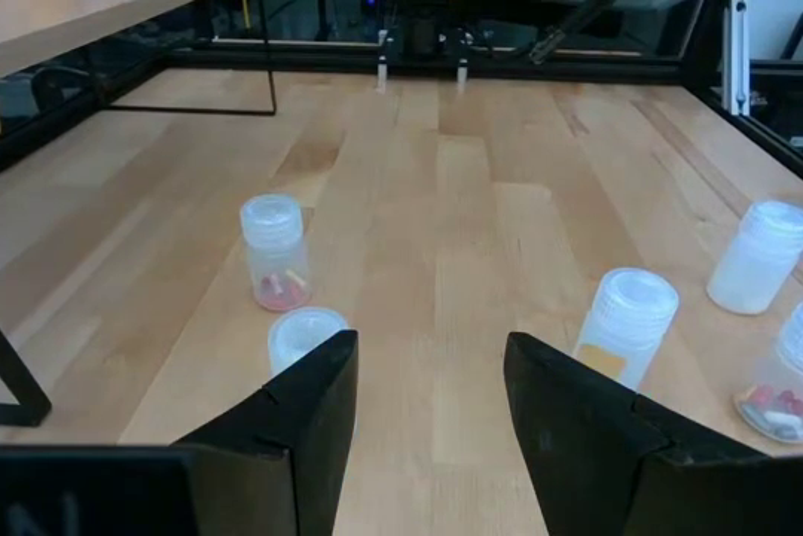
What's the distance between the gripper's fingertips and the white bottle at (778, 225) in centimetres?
24.7 centimeters.
